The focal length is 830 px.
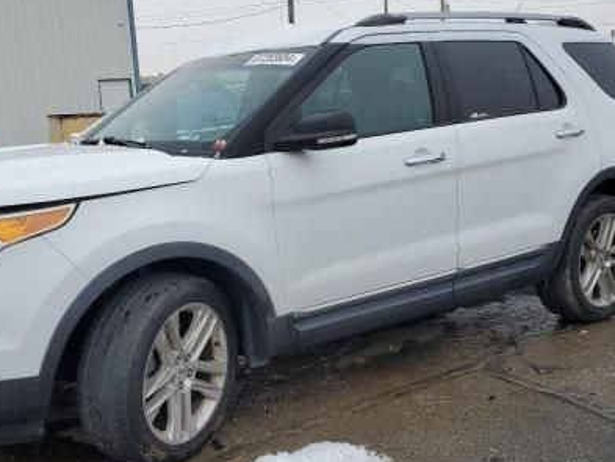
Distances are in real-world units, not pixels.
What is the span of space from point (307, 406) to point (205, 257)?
1070mm

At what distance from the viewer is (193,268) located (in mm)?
3395

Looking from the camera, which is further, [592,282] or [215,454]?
[592,282]

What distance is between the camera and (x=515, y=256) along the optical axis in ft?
15.0

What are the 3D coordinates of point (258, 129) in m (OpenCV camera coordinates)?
(-0.21, -0.43, 3.53)

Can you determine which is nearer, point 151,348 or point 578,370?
point 151,348

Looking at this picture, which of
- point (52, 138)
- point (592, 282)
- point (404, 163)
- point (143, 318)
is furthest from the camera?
point (52, 138)

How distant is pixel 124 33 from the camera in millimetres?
21668

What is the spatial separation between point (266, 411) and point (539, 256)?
182cm

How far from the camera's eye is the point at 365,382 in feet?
14.0

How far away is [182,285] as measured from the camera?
3.24 m

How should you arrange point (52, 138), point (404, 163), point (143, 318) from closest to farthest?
point (143, 318) < point (404, 163) < point (52, 138)

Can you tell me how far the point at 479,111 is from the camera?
4390mm

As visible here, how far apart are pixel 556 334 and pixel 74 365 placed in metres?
2.98

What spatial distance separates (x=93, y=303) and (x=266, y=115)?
111 cm

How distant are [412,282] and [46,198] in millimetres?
1877

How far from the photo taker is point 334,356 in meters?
4.69

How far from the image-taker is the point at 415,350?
15.7 feet

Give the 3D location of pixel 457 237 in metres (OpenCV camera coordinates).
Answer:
(0.75, 0.03, 4.25)

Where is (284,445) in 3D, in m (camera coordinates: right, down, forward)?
(-0.10, 0.91, 3.50)

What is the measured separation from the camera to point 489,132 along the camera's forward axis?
4.37 m

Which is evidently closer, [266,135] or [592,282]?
[266,135]

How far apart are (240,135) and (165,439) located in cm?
128
